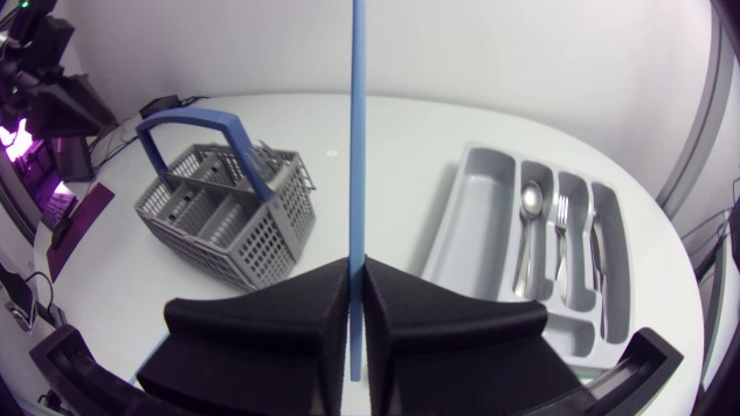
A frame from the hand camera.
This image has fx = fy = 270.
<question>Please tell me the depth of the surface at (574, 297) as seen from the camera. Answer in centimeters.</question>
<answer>25 cm</answer>
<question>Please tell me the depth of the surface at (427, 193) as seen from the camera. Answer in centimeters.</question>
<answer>40 cm</answer>
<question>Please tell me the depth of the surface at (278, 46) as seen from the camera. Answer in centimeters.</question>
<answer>63 cm</answer>
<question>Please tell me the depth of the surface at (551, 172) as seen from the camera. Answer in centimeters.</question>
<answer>33 cm</answer>
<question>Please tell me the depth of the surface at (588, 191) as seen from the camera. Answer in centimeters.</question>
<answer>30 cm</answer>
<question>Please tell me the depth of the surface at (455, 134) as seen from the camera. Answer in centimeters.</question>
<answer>51 cm</answer>
